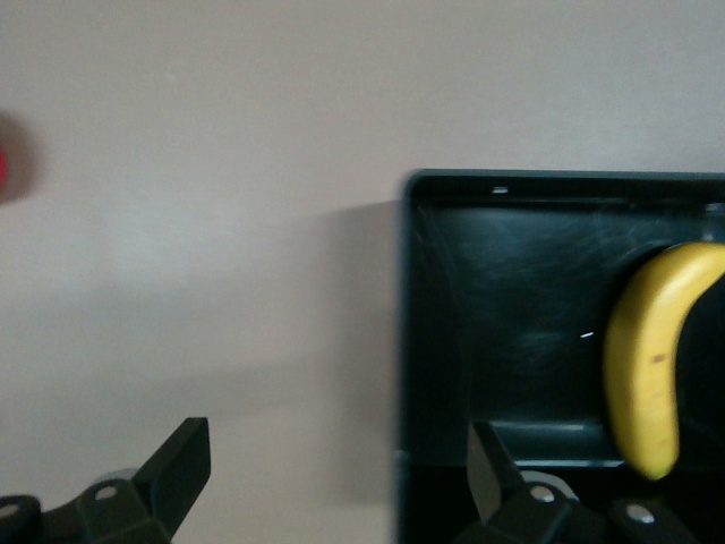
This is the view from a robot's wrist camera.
Distance the end effector must still advance to draw level with the banana, in centimeters? -> 14.7cm
Is the banana positioned to the left or right of the gripper in this frame? -> right
